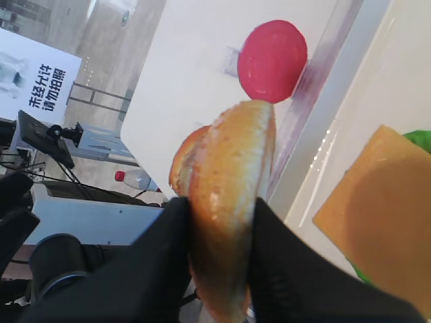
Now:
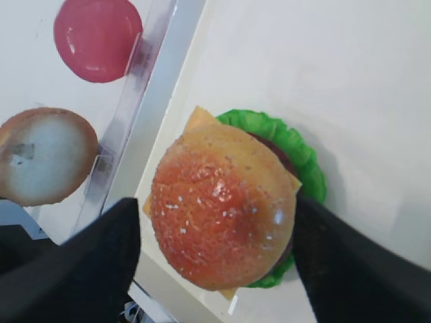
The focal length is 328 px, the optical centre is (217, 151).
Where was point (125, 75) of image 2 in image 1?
[289, 97]
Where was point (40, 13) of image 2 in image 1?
[203, 48]
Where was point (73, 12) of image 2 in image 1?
[255, 43]
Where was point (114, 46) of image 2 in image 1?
[282, 72]
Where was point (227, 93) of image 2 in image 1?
[402, 115]
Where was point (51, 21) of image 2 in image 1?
[213, 54]
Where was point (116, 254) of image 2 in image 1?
on the gripper
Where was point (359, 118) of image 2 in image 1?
out of view
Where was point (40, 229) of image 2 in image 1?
hidden
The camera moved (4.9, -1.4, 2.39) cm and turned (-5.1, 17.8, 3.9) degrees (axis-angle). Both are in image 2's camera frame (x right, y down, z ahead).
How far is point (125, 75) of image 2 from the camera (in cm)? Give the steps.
In image 1: (289, 97)
Lens distortion: small
Without the rotation = (289, 97) rotated by (5.1, -17.8, -3.9) degrees = (181, 66)
Parallax in x = 181 - 125 = 56 px
Pixels from centre = 181 - 217 = -36 px
Depth = (focal length * move right - pixels from centre * move ahead) / parallax = (328 * 4.9 - (-36) * 2.39) / 56 = (1607.2 - (-86.04)) / 56 = 1693.24 / 56 = 30.2 cm
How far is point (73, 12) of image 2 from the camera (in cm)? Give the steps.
In image 1: (255, 43)
Lens distortion: small
Without the rotation = (255, 43) rotated by (5.1, -17.8, -3.9) degrees = (143, 8)
Parallax in x = 143 - 73 = 70 px
Pixels from centre = 143 - 217 = -74 px
Depth = (focal length * move right - pixels from centre * move ahead) / parallax = (328 * 4.9 - (-74) * 2.39) / 70 = (1607.2 - (-176.86)) / 70 = 1784.06 / 70 = 25.5 cm
